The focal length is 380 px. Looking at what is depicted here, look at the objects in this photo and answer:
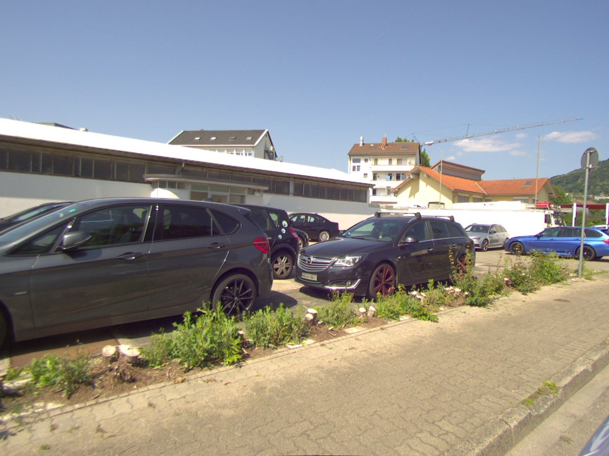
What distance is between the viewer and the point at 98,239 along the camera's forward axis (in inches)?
196

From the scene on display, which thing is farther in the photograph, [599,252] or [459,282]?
[599,252]

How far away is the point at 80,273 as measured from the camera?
12.9 ft

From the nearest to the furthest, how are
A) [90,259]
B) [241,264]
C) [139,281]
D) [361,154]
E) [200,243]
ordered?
[90,259]
[139,281]
[200,243]
[241,264]
[361,154]

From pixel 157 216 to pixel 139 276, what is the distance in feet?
2.31

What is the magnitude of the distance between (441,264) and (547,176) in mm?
49300

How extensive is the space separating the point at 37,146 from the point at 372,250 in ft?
46.7

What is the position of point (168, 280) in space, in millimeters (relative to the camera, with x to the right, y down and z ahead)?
(-1568, 582, 4446)

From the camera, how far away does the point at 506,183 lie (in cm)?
5003

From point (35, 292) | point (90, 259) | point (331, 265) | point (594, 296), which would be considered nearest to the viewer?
point (35, 292)

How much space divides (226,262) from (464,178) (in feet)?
180

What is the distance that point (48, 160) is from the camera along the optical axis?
14887 mm

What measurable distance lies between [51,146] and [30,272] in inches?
542

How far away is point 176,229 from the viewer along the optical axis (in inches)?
225

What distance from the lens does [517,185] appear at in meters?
48.3

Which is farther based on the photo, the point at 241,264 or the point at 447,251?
the point at 447,251

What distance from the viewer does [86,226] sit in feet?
13.7

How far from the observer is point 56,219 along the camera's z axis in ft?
12.8

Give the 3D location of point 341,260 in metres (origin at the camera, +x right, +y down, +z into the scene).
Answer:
(0.63, 0.53, 6.37)

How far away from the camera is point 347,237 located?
7360mm

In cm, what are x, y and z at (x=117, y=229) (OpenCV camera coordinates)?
(-261, 2, 542)

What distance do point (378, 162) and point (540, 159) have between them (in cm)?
4974

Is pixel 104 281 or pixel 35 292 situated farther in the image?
pixel 104 281
